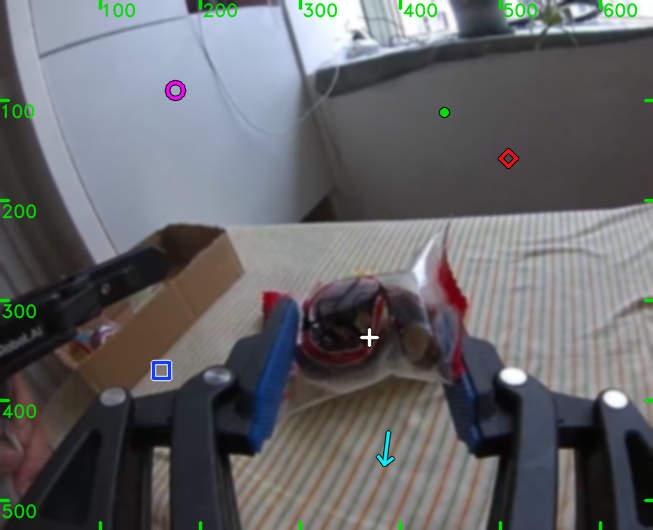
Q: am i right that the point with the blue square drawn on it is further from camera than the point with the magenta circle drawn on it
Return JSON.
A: {"answer": false}
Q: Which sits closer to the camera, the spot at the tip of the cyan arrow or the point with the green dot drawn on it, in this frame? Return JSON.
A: {"answer": "spot at the tip of the cyan arrow"}
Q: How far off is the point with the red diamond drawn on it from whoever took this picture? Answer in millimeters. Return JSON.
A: {"answer_mm": 695}
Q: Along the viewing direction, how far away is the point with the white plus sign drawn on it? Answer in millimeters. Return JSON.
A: {"answer_mm": 95}
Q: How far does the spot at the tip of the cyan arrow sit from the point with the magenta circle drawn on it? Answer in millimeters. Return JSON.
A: {"answer_mm": 608}
